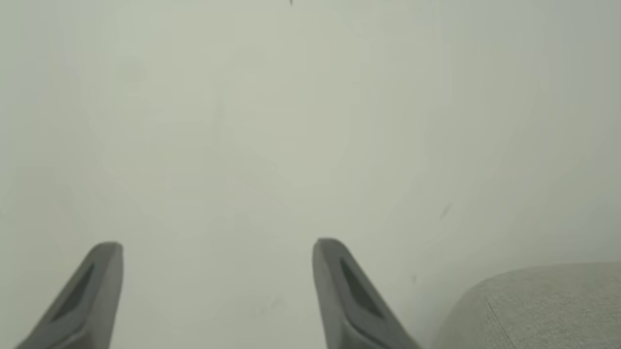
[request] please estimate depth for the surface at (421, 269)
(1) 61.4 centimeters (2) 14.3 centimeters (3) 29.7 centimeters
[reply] 1
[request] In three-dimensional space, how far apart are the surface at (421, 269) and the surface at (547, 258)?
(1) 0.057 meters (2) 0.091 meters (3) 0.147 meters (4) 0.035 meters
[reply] 3
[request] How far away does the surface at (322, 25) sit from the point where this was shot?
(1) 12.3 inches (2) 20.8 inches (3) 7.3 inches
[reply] 2
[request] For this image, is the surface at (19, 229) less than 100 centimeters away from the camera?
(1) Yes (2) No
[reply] 1
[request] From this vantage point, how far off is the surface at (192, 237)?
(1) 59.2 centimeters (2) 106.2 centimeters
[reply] 1
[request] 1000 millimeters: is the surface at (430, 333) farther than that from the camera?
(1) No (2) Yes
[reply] 1
